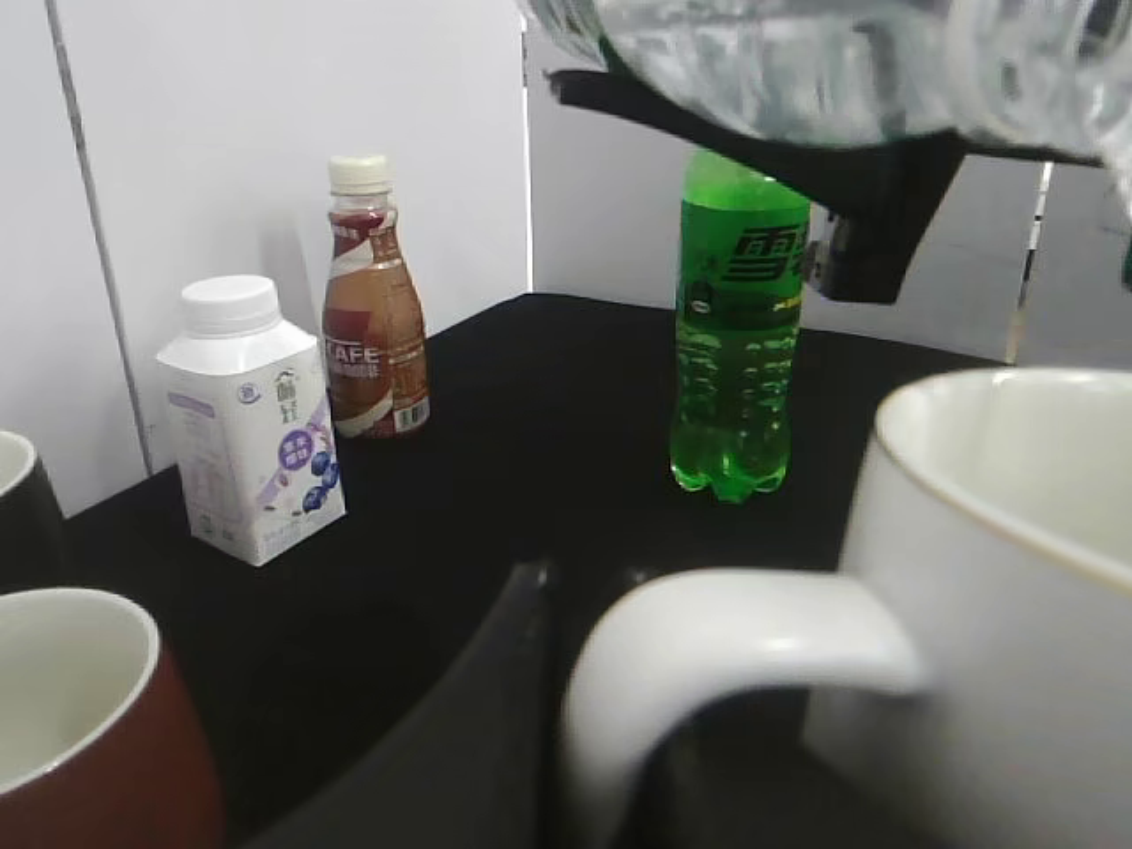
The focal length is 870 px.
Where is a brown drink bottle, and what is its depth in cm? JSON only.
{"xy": [374, 301], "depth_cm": 49.1}
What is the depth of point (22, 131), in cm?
38.4
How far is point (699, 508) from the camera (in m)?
0.480
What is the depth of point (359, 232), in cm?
48.4
